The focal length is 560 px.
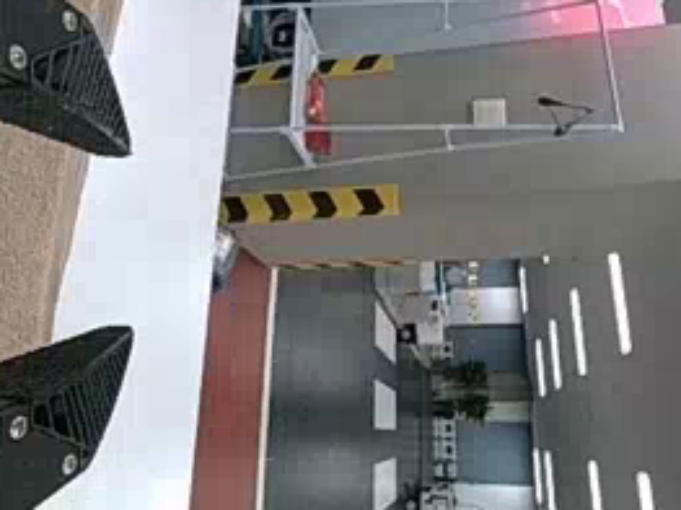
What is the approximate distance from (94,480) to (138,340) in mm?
95

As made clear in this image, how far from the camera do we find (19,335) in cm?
28.0

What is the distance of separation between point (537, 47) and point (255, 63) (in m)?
1.230

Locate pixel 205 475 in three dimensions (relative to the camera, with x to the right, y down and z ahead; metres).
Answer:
(-0.568, 0.925, 2.377)

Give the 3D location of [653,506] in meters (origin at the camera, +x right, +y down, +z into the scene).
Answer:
(2.940, 2.358, 5.352)

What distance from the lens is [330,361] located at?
14.748ft

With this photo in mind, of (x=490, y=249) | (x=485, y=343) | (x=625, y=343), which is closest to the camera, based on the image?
(x=490, y=249)

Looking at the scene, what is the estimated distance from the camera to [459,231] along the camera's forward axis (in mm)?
2442

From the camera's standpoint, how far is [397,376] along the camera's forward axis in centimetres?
851.2

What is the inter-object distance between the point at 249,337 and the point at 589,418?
6638mm

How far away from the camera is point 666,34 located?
7.007 feet

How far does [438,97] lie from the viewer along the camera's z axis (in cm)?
227.2

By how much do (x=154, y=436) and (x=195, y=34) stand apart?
1.138 ft

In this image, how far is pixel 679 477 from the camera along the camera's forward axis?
4.682m

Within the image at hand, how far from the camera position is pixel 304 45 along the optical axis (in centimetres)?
215.5

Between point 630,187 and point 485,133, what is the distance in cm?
55.4

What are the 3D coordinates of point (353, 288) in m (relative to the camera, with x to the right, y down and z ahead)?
(0.123, 0.326, 5.552)

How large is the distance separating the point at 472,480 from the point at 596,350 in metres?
8.538

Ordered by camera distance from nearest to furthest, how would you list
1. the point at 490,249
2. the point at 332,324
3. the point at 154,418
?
the point at 154,418, the point at 490,249, the point at 332,324

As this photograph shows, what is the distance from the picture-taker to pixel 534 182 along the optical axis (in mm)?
2072

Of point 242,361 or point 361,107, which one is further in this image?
point 242,361

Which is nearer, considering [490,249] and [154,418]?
[154,418]

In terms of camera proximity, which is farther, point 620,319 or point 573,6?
point 620,319
